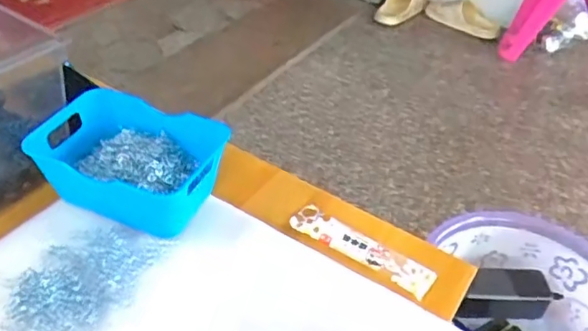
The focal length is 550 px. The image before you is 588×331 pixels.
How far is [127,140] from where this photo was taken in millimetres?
499

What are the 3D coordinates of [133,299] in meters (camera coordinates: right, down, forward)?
(-0.126, 0.106, 0.437)

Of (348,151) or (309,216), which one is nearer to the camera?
(309,216)

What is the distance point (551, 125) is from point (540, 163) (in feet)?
0.532

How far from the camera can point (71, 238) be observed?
1.560 feet

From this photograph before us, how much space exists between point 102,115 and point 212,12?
4.495ft

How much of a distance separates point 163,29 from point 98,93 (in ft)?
4.029

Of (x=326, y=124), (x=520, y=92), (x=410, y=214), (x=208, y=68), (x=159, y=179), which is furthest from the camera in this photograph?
(x=208, y=68)

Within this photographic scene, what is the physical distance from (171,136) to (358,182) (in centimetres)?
85.9

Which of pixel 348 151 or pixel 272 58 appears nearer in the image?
pixel 348 151

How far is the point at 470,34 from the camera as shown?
186.8cm

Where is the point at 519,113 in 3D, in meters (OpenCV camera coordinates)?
(0.610, -0.141, 1.502)

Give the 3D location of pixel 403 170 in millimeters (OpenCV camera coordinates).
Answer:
(257, 13, 1306)

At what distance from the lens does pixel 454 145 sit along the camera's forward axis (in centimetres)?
139.0

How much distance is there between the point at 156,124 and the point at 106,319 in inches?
7.31

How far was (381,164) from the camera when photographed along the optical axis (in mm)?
1351

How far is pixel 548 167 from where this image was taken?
135.6 cm

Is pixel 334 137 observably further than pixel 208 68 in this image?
No

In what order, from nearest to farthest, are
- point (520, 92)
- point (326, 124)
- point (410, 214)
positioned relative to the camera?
point (410, 214)
point (326, 124)
point (520, 92)

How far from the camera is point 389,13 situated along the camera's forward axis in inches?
72.42

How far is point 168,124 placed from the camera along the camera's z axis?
0.517 metres

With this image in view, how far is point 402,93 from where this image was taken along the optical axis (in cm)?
159.2

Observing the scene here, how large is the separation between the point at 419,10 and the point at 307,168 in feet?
2.664
